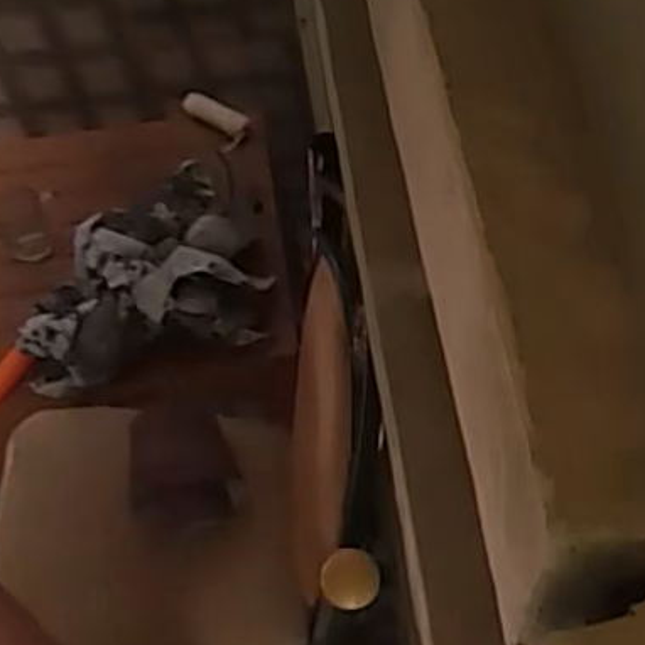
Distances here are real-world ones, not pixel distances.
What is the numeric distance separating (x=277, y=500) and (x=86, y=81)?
0.89 metres

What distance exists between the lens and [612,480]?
180mm

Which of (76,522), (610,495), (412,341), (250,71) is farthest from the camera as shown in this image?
(250,71)

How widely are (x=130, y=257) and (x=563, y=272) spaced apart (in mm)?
1104

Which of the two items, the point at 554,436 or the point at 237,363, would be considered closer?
the point at 554,436

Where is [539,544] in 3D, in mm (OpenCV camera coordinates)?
(43, 44, 185)

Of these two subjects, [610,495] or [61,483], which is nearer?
[610,495]

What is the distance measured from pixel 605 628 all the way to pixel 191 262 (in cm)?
112.6

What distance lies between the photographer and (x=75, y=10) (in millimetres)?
1631

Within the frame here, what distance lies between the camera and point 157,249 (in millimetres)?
1300

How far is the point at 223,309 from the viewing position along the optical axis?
4.244 ft

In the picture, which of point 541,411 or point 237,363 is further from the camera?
point 237,363

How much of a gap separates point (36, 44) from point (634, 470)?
1.55 m

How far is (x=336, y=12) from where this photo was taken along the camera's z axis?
0.79 m

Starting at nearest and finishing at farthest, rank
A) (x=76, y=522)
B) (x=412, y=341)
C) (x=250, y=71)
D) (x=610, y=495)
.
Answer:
1. (x=610, y=495)
2. (x=412, y=341)
3. (x=76, y=522)
4. (x=250, y=71)

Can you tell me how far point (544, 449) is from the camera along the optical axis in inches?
7.36

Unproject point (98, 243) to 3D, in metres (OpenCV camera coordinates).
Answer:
(-0.275, -0.095, 1.305)

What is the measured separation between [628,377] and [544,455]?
0.03 metres

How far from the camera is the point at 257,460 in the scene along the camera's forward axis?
46.56 inches

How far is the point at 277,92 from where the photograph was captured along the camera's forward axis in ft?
6.06

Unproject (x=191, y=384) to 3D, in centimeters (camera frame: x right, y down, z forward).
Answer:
(-16.4, 8.4, 130.1)

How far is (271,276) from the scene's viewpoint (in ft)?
4.41

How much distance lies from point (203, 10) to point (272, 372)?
2.325ft
